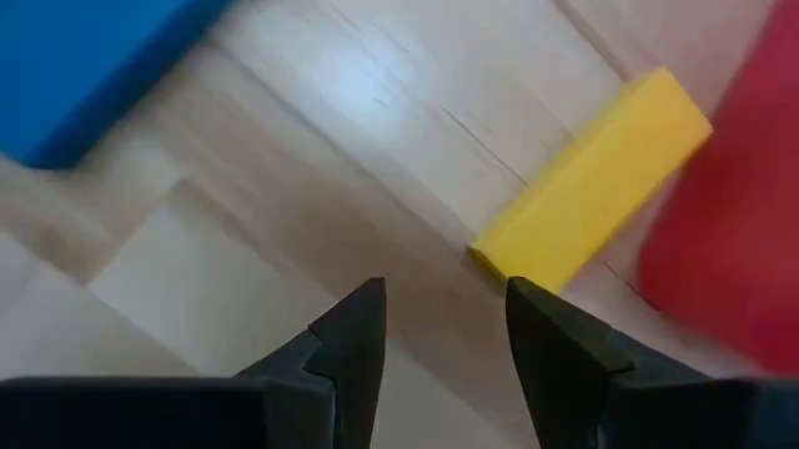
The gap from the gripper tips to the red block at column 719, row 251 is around 7.4 cm.
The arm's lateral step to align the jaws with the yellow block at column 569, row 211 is 3.6 cm right.
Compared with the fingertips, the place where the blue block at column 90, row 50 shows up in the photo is higher.
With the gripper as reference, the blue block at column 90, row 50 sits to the left.
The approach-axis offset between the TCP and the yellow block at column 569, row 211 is 1.4 cm.
